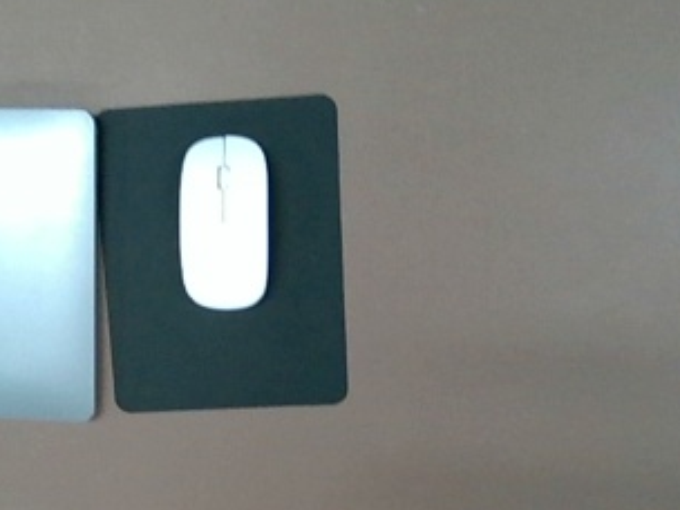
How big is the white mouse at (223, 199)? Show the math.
Actual span ≈ 11.4 cm
Edges: (223, 137), (223, 309)
Span in the image = 309 − 137 = 172 px
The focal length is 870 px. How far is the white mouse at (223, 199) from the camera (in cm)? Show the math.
Distance = focal length × actual span / span in the image = 870 × 11.4 / 172 = 57.7 cm
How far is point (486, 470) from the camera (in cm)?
60.7
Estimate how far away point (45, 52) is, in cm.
57.7
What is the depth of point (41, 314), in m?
0.598
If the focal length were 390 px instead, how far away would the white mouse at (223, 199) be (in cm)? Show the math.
Distance = focal length × actual span / span in the image = 390 × 11.4 / 172 = 25.8 cm
